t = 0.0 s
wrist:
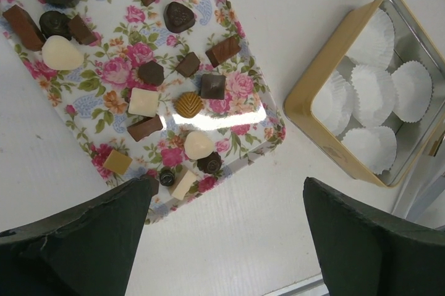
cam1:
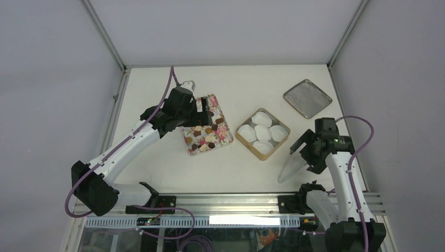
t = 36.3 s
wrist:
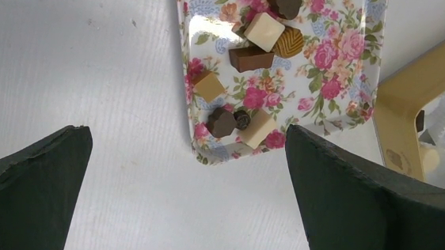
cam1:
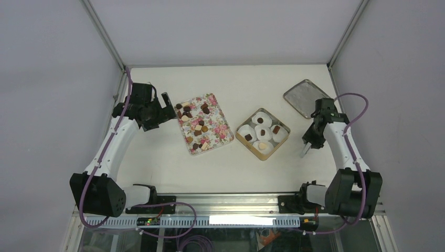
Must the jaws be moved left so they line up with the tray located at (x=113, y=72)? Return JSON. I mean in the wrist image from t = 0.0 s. {"estimate": true}
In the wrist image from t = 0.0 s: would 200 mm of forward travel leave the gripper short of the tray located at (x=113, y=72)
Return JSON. {"estimate": false}
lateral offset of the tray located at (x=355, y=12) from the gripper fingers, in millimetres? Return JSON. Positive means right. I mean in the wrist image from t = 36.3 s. {"right_mm": 169}
